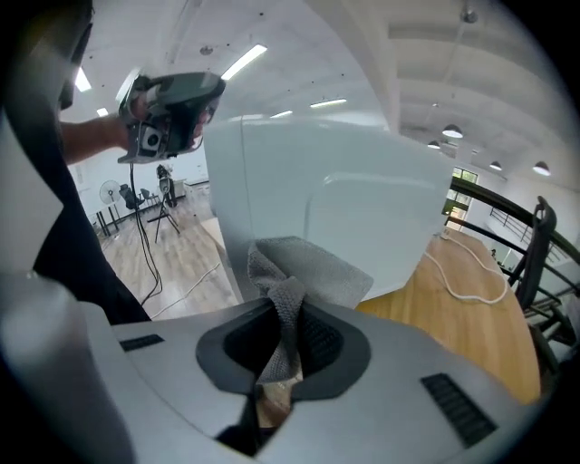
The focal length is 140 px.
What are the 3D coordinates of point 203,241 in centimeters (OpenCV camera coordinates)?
(-127.9, 16.7, 183.6)

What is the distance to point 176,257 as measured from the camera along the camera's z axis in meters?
1.47

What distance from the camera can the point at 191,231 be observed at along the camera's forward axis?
6.896 ft

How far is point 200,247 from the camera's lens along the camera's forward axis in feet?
5.57

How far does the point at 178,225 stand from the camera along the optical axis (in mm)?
2306

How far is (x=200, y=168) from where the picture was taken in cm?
432.5

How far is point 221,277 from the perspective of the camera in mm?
1281

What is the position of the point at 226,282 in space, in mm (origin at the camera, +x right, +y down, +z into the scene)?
(-628, 516, 1238)

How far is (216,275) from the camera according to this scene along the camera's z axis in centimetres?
129.6

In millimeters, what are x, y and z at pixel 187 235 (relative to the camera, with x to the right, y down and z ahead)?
(-1722, 82, 1989)

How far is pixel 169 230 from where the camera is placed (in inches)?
83.05

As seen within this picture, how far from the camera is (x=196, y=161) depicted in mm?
4126
